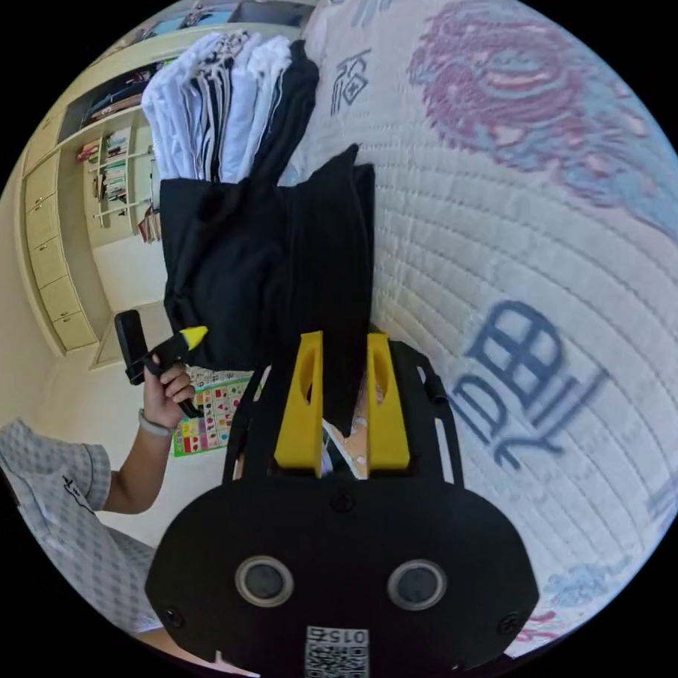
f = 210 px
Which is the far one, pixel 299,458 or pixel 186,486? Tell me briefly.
Pixel 186,486 is farther.
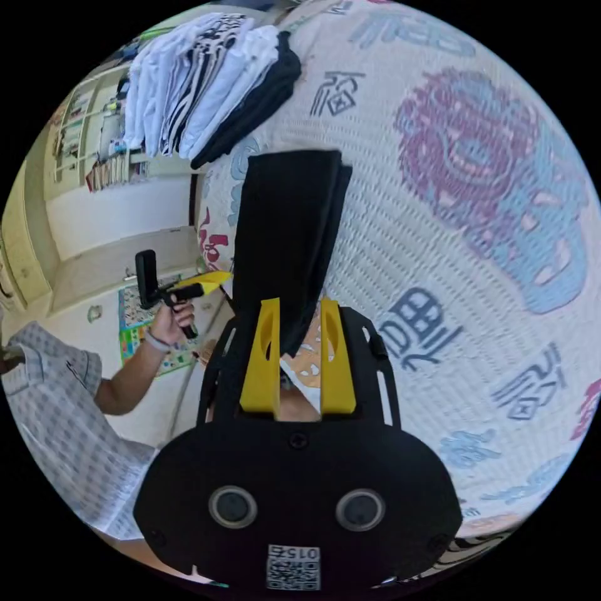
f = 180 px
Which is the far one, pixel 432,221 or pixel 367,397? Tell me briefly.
Pixel 432,221 is farther.
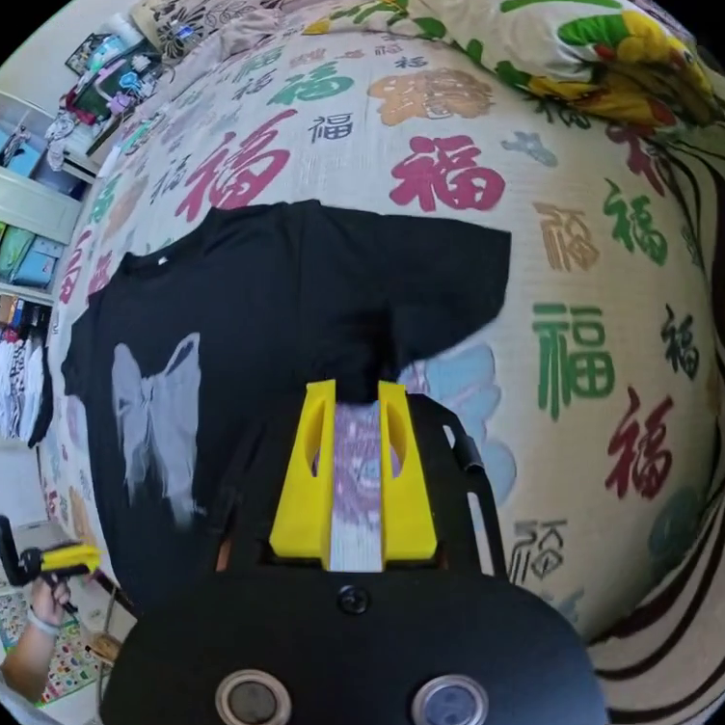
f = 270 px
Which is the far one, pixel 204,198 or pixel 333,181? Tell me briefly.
Pixel 204,198 is farther.
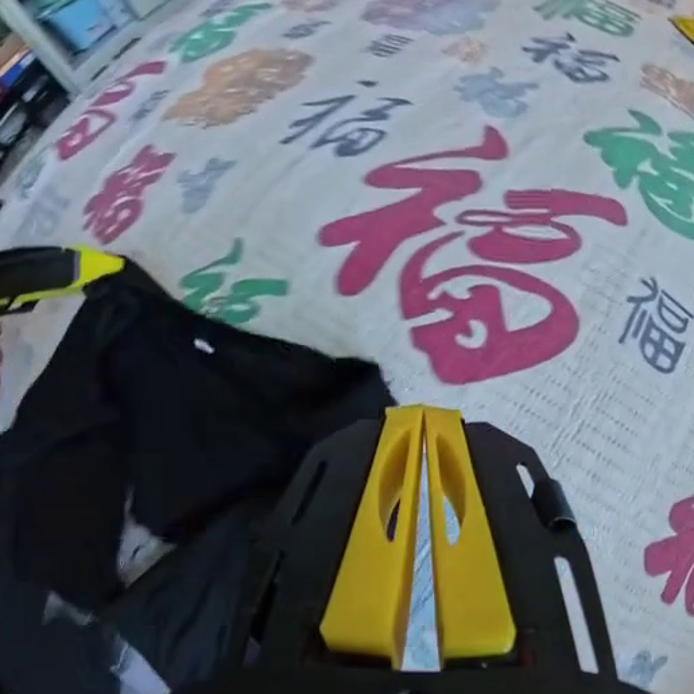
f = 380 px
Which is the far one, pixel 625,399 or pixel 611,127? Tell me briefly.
Pixel 611,127 is farther.
